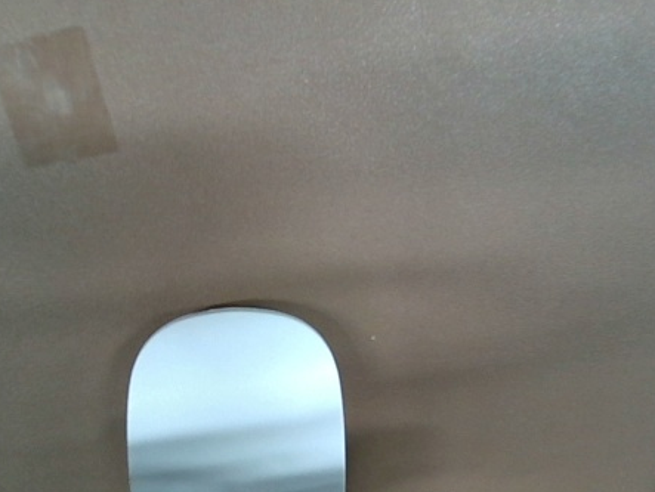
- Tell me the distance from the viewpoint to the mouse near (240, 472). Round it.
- 6 in
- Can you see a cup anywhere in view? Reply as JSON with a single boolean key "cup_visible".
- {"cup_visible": false}
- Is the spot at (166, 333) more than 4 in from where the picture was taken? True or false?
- true
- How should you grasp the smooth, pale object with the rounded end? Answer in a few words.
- Gently, by its opposite sides
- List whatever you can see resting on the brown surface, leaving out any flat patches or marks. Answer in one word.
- Mouse
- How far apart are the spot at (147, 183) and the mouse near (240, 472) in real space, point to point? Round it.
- 3 in
